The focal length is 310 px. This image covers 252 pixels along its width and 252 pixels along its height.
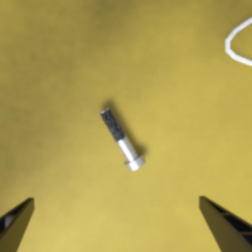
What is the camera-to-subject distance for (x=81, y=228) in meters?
0.299

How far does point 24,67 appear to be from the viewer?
0.899ft

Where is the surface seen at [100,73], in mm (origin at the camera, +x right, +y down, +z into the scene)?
(-23, -46, 277)

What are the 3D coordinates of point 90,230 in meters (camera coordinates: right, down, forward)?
(-0.035, 0.100, 0.300)

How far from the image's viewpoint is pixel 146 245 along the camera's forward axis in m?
0.304

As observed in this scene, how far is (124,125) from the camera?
11.24 inches

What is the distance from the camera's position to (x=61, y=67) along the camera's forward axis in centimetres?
27.5

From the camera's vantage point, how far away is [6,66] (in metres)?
0.273

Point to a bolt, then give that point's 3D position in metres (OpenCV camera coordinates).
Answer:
(122, 141), at (-0.003, 0.014, 0.272)

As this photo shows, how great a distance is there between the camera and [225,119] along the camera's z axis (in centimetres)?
28.8

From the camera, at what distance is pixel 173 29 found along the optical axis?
0.274 metres
